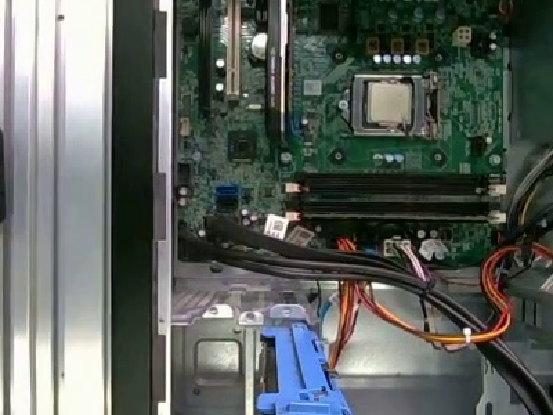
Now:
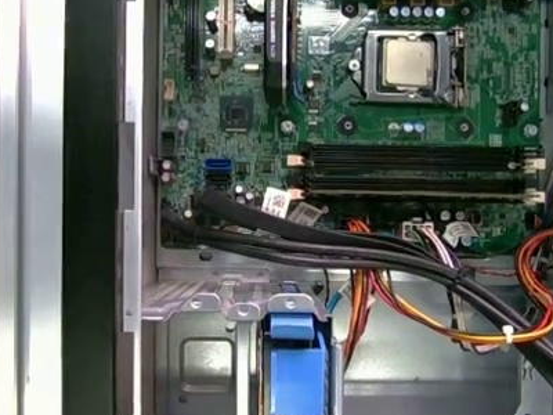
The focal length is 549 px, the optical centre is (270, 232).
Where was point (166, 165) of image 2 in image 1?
[183, 191]
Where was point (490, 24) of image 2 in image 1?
[460, 68]
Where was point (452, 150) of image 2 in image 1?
[427, 177]
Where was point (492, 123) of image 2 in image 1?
[462, 154]
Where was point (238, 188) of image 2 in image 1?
[244, 211]
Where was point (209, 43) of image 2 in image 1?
[219, 87]
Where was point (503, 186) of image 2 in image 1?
[471, 208]
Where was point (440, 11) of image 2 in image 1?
[416, 58]
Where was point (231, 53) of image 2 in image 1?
[238, 95]
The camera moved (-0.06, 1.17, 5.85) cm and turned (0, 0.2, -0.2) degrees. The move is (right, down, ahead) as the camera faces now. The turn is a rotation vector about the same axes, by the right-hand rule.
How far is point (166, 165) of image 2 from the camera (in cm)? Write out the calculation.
Match in image 1: (183, 191)
Lens distortion: small
Without the rotation = (183, 191) rotated by (0, -0.2, 0.2) degrees = (181, 191)
Parallax in y = 191 − 165 = 26 px
Pixels from centre = 191 − 232 = -41 px
Depth = (focal length × move down − pixels from centre × move ahead) / parallax = (549 × 1.17 − (-41) × 5.85) / 26 = (642.33 − (-239.85)) / 26 = 882.18 / 26 = 33.9 cm
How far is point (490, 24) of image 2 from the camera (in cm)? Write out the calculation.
Match in image 1: (460, 68)
Lens distortion: small
Without the rotation = (460, 68) rotated by (0, -0.2, 0.2) degrees = (458, 69)
Parallax in y = 69 − 24 = 45 px
Pixels from centre = 69 − 232 = -163 px
Depth = (focal length × move down − pixels from centre × move ahead) / parallax = (549 × 1.17 − (-163) × 5.85) / 45 = (642.33 − (-953.55)) / 45 = 1595.88 / 45 = 35.5 cm
